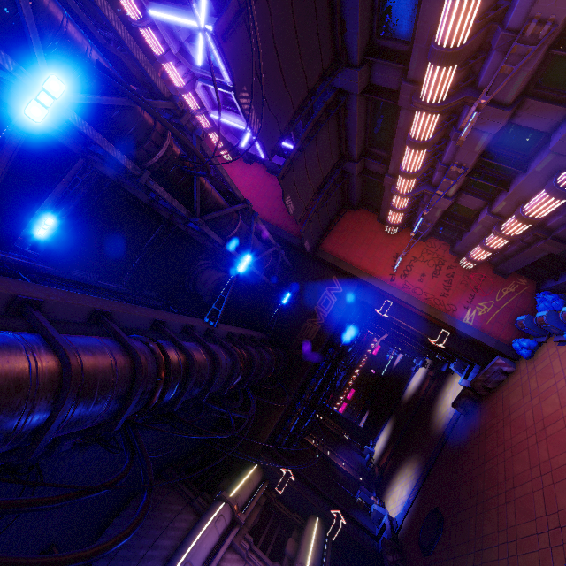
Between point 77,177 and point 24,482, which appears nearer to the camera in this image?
point 24,482

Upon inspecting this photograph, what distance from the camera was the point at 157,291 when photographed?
1756 cm

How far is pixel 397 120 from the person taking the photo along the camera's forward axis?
36.9 feet

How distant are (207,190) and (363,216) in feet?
39.3

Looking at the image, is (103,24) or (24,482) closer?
(24,482)

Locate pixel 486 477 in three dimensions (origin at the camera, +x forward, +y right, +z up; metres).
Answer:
(12.22, 8.80, -8.38)

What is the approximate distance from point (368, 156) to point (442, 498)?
697 inches

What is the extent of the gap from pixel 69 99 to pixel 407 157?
1080 cm

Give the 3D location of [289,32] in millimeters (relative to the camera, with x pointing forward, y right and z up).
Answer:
(7359, 172, 6520)

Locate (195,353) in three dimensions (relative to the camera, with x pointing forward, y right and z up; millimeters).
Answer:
(8328, -2590, -2069)

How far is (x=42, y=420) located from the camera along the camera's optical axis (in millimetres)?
4109

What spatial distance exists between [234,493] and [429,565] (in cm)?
944

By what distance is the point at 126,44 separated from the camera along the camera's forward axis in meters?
5.70

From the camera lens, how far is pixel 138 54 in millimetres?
5945

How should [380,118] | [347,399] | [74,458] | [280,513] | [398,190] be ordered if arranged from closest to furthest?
[74,458], [380,118], [398,190], [280,513], [347,399]

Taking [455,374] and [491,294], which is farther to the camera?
[455,374]

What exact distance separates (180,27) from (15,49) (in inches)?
431

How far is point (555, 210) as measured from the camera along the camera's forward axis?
988cm

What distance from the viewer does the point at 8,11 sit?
436 centimetres

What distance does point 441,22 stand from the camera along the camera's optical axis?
669 centimetres

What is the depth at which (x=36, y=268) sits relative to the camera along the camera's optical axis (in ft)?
43.6

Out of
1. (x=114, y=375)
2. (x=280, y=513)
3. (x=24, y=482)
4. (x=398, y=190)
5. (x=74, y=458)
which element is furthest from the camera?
(x=280, y=513)

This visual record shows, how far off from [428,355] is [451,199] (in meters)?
19.3
